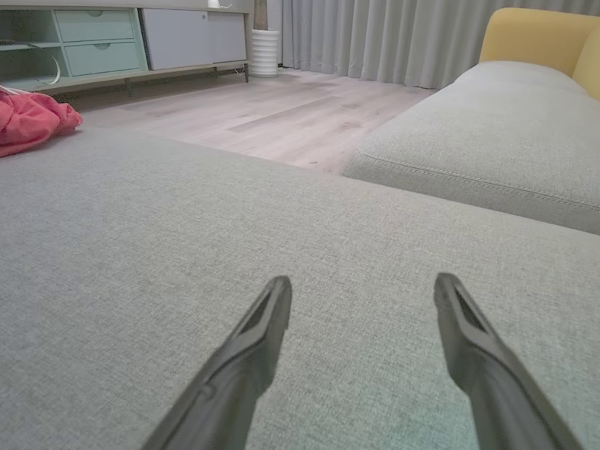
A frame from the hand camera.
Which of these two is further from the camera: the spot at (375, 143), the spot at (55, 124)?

spot at (375, 143)

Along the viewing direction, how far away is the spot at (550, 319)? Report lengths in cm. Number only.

15.7

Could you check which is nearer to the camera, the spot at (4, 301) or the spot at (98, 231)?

spot at (4, 301)

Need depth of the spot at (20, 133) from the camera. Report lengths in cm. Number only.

39.8

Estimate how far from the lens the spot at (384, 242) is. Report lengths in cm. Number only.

22.6

